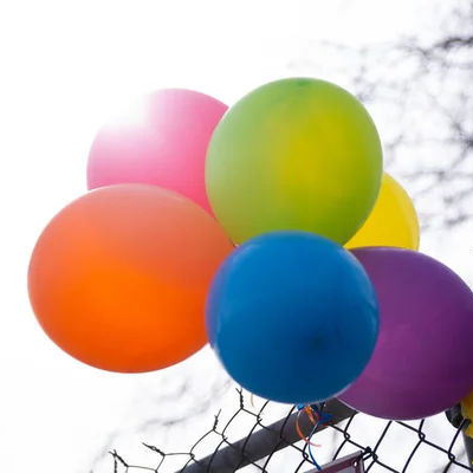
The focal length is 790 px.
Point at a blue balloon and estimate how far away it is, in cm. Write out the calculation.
Position in the image: (292, 317)
Edges: (233, 251), (352, 381)
Apparent size = sqrt((352 - 233)**2 + (381 - 251)**2) = 176 px
True size ~ 22.8 cm
Depth = focal length * true size / apparent size = 790 * 22.8 / 176 = 102.3 cm
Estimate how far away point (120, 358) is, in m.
1.18
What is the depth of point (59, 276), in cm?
114.3
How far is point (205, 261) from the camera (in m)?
1.19
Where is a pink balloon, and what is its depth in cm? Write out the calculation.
Position in the image: (159, 144)
Edges: (88, 175), (227, 109)
Apparent size = sqrt((227 - 88)**2 + (175 - 109)**2) = 154 px
True size ~ 27.2 cm
Depth = focal length * true size / apparent size = 790 * 27.2 / 154 = 139.5 cm
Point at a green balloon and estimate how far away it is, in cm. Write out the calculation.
Position in the image: (293, 161)
Edges: (206, 180), (378, 144)
Apparent size = sqrt((378 - 206)**2 + (180 - 144)**2) = 176 px
True size ~ 26.4 cm
Depth = focal length * true size / apparent size = 790 * 26.4 / 176 = 118.5 cm
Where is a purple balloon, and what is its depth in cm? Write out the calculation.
Position in the image: (419, 338)
Edges: (415, 419), (421, 253)
Apparent size = sqrt((421 - 415)**2 + (419 - 253)**2) = 166 px
True size ~ 24.0 cm
Depth = focal length * true size / apparent size = 790 * 24.0 / 166 = 114.2 cm
